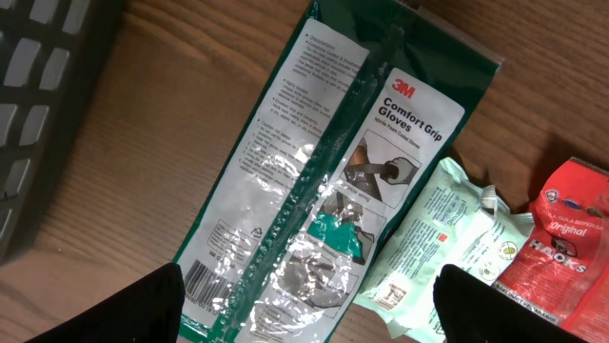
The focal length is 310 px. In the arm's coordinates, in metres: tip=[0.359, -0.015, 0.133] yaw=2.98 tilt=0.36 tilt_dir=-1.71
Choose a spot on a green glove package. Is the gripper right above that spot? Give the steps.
Green glove package: pixel (375, 89)
Spot straight below the gripper: (307, 201)
Gap right in the image ≈ 0.046 m
Gap up in the image ≈ 0.079 m
Image right, in the arm's axes = (cos(yaw), sin(yaw)) = (cos(2.98), sin(2.98)) = (-0.987, 0.161)
Image up, in the arm's axes = (-sin(yaw), cos(yaw)) = (-0.161, -0.987)
Move = gap right · image right + gap up · image up = 0.046 · (-0.987, 0.161) + 0.079 · (-0.161, -0.987) = (-0.058, -0.071) m
Goal = tip + move = (0.359, -0.015) + (-0.058, -0.071) = (0.301, -0.086) m
Length of the move = √((-0.058)² + (-0.071)²) = 0.092 m
Lined up (within 0.02 m)? 0.092 ≥ 0.02, so no
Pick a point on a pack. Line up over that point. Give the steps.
Pack: pixel (460, 230)
Spot straight below the gripper: (307, 201)
Gap right in the image ≈ 0.106 m
Gap up in the image ≈ -0.016 m
Image right, in the arm's axes = (cos(yaw), sin(yaw)) = (cos(2.98), sin(2.98)) = (-0.987, 0.161)
Image up, in the arm's axes = (-sin(yaw), cos(yaw)) = (-0.161, -0.987)
Move = gap right · image right + gap up · image up = 0.106 · (-0.987, 0.161) + (-0.016) · (-0.161, -0.987) = (-0.102, 0.033) m
Goal = tip + move = (0.359, -0.015) + (-0.102, 0.033) = (0.257, 0.018) m
Length of the move = √((-0.102)² + 0.033²) = 0.107 m
Already lined up (within 0.02 m)? 0.107 ≥ 0.02, so no
